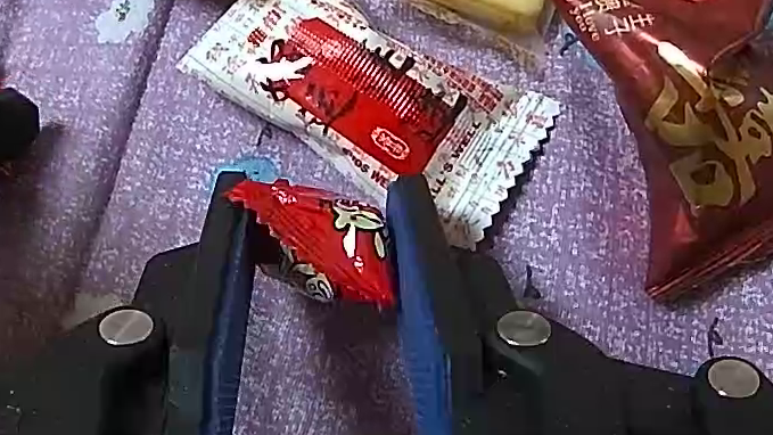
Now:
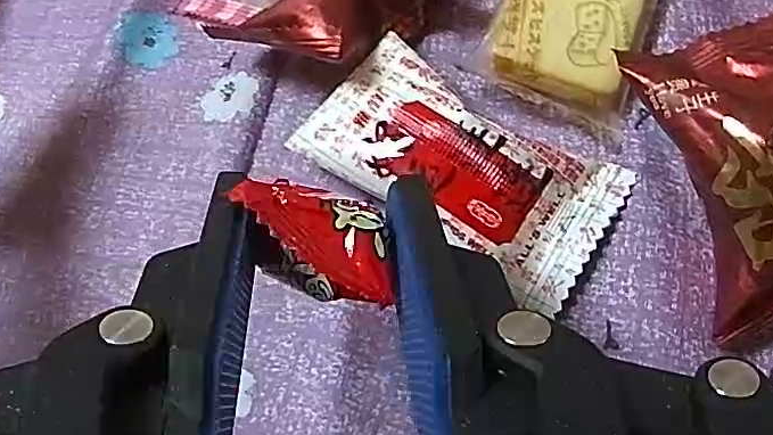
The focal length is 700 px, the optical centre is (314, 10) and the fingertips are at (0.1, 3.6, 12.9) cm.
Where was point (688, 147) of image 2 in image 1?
[619, 75]
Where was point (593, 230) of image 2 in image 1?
[512, 165]
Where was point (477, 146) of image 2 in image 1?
[382, 68]
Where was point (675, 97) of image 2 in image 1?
[604, 18]
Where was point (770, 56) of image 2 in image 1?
out of view
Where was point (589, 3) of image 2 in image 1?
out of view
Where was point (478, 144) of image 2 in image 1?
[383, 65]
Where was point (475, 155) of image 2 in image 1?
[379, 78]
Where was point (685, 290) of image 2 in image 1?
[615, 235]
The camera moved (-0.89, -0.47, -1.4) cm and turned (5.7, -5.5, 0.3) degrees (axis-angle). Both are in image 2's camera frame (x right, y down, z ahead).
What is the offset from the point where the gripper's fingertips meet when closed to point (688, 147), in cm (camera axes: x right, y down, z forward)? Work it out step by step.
Same point in image 1: (619, 75)
Lens distortion: too large to triangulate
Estimated depth: about 11.9 cm
Right of the camera: about 7.2 cm
Down from the camera: about 2.6 cm
From the fingertips = (right, down, depth) - fingertips = (7.2, 2.6, 11.9) - (0.1, 3.6, 12.9) = (7.1, -1.0, -1.0) cm
Would closing now pinch that exact spot? no
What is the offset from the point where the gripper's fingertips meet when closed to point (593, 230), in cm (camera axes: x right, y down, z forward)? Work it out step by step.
Same point in image 1: (512, 165)
Lens distortion: too large to triangulate
Estimated depth: about 13.6 cm
Right of the camera: about 6.0 cm
Down from the camera: about 4.7 cm
From the fingertips = (right, down, depth) - fingertips = (6.0, 4.7, 13.6) - (0.1, 3.6, 12.9) = (5.9, 1.1, 0.7) cm
Would closing now pinch that exact spot? no
